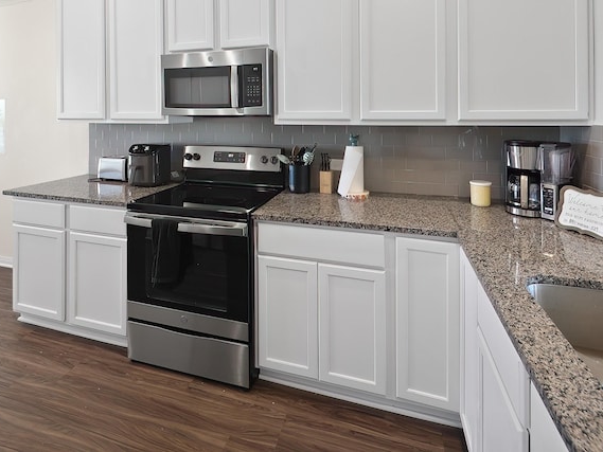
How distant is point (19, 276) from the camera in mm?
2877

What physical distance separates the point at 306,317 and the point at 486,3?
167 centimetres

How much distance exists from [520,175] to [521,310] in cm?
120

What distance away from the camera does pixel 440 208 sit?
2.27 metres

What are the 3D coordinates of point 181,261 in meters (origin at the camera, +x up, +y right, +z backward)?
(-0.19, -0.63, -2.33)

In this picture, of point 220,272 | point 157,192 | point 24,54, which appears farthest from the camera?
point 24,54

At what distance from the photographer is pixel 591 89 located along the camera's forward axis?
193 centimetres

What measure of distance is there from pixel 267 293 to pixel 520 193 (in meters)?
1.30

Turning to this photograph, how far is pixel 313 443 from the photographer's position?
1.91m

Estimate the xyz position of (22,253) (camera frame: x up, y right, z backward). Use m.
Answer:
(-0.18, -1.81, -2.84)

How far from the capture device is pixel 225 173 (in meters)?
2.86

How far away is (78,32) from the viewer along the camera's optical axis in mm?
2901

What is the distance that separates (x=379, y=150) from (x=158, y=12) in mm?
1577

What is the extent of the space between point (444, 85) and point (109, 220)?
195 centimetres

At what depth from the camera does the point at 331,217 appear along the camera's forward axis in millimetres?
2085

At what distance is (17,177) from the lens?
4057mm

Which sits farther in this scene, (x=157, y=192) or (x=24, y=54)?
(x=24, y=54)

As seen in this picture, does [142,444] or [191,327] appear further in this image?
[191,327]

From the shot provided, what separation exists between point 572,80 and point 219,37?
5.92 ft

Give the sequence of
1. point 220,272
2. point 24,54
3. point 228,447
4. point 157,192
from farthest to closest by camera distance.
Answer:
point 24,54 > point 157,192 > point 220,272 > point 228,447

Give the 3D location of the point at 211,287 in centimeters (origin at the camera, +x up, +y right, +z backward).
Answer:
(-32, -47, -229)

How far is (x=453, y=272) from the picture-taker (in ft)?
6.15
